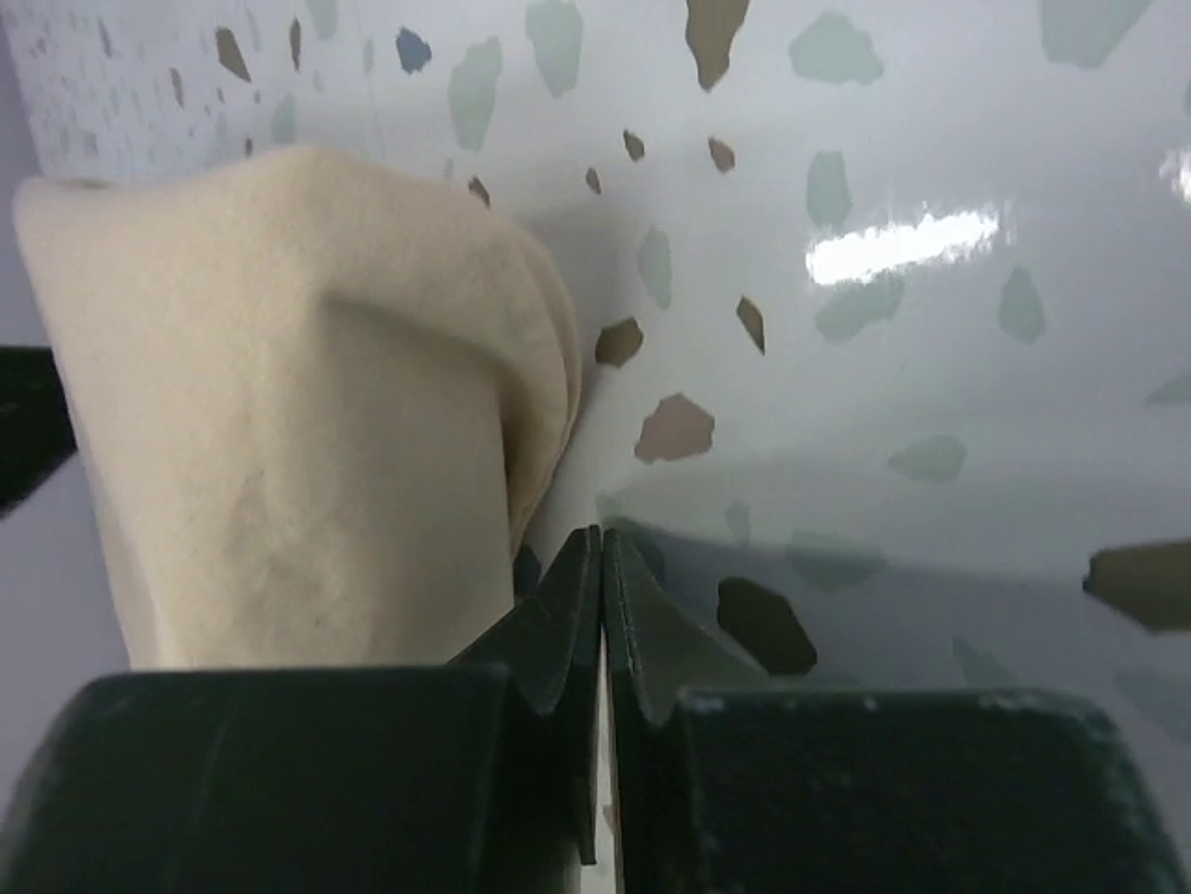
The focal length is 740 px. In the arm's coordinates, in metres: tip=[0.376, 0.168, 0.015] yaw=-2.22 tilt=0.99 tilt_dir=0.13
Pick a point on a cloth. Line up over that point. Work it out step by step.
Cloth: pixel (317, 354)
Where the gripper would land: (603, 546)
Error right in the picture: about 0.003 m
Error up in the picture: about 0.042 m
Picture right, in the arm's axes = (cos(yaw), sin(yaw)) = (cos(-2.22), sin(-2.22)) = (-0.605, -0.797)
Picture up, in the arm's axes = (-sin(yaw), cos(yaw)) = (0.797, -0.605)
Move = error right * picture right + error up * picture up = 0.003 * (-0.605, -0.797) + 0.042 * (0.797, -0.605) = (0.032, -0.028) m
Goal = tip + move = (0.376, 0.168) + (0.032, -0.028) = (0.408, 0.140) m
Length of the move = sqrt(0.032^2 + (-0.028)^2) = 0.043 m
Lined up before moving (within 0.02 m)? 0.043 >= 0.02, so no
